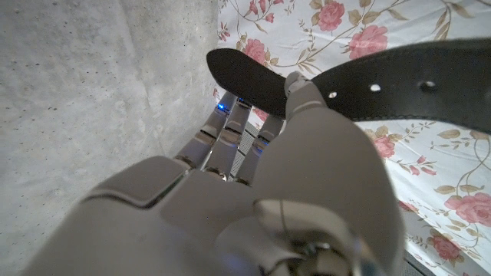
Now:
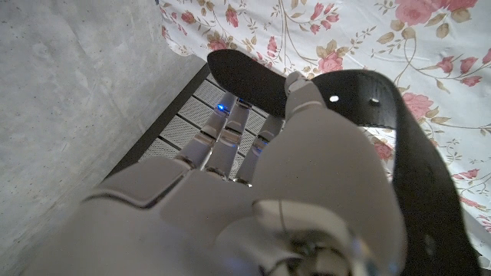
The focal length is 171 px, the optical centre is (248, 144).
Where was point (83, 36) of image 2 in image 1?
[152, 94]
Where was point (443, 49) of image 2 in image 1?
out of view
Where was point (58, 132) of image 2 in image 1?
[111, 168]
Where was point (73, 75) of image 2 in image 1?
[136, 123]
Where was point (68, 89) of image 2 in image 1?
[129, 133]
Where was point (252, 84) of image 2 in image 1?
moved
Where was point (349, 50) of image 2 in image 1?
[404, 139]
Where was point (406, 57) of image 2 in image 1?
[479, 158]
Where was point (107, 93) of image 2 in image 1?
[157, 137]
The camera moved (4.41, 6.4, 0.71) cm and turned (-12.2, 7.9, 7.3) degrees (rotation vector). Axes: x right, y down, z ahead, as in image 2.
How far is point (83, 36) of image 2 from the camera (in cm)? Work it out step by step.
In image 1: (152, 94)
Lens distortion: small, but non-square pixels can throw off triangulation
Estimated depth ≈ 52.0 cm
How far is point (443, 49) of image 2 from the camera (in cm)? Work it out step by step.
In image 1: out of view, so can't triangulate
Estimated depth ≈ 31.4 cm
